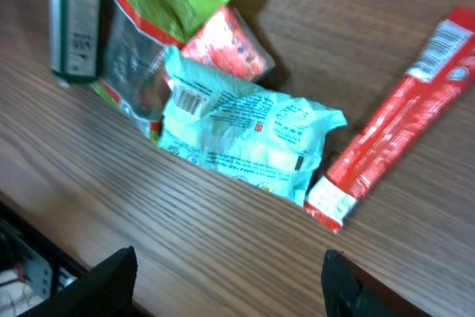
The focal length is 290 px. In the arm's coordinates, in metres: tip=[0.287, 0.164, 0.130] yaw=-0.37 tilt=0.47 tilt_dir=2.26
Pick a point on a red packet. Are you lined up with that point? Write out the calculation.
Red packet: at (471, 40)
Where the gripper would land: (296, 177)
Gap right in the picture ≈ 0.089 m
Gap up in the picture ≈ 0.085 m
Picture right, in the arm's axes = (cos(yaw), sin(yaw)) = (cos(-0.37), sin(-0.37)) = (0.932, -0.362)
Picture up, in the arm's axes = (-sin(yaw), cos(yaw)) = (0.362, 0.932)
Move = gap right × picture right + gap up × picture up = 0.089 × (0.932, -0.362) + 0.085 × (0.362, 0.932) = (0.114, 0.047) m
Goal = tip + move = (0.287, 0.164) + (0.114, 0.047) = (0.401, 0.211) m
Length of the move = √(0.114² + 0.047²) = 0.123 m
Lined up (within 0.02 m)? 0.123 ≥ 0.02, so no
